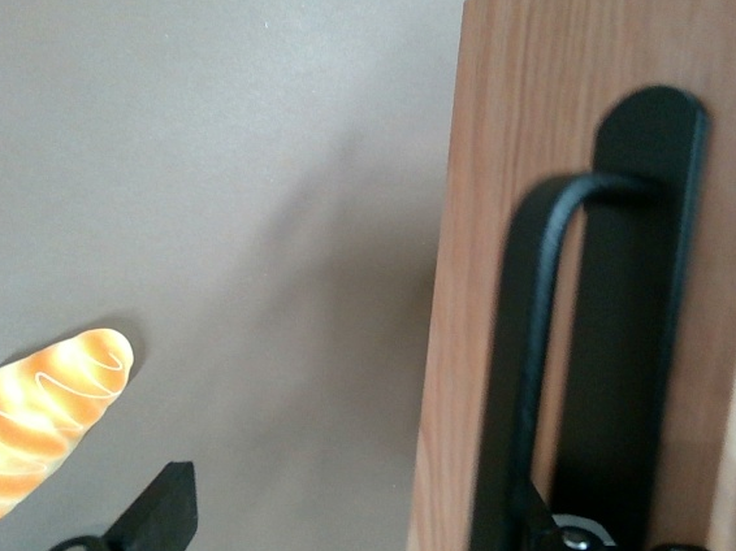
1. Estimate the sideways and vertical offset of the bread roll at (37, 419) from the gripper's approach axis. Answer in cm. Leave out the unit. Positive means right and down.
[-17.7, 4.2]
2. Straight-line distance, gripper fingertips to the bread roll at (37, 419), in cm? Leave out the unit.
21.2
